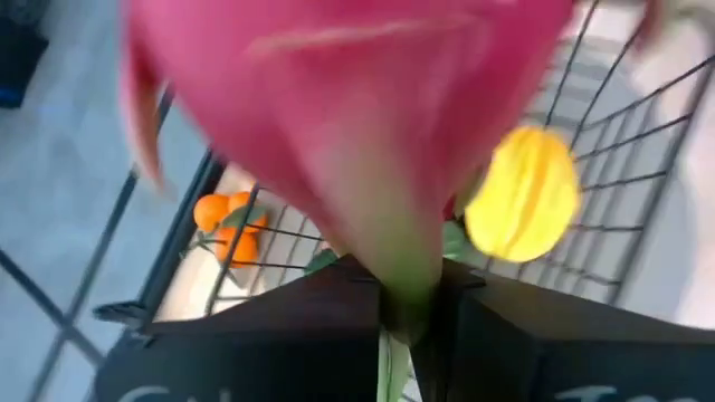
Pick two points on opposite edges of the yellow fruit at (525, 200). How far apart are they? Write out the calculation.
Actual span ≈ 10.0 cm
Edge pixels: (497, 257), (558, 136)
Apparent span = √((558 − 497)² + (257 − 136)²) = 136 px
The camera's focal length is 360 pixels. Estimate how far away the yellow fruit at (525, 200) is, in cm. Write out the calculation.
Depth = focal length × actual span / apparent span = 360 × 10.0 / 136 = 26.5 cm
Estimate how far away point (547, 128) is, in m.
0.333
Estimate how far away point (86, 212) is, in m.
1.691
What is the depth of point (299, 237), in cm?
39.3
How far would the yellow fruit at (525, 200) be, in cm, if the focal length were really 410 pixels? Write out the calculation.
Depth = focal length × actual span / apparent span = 410 × 10.0 / 136 = 30.1 cm
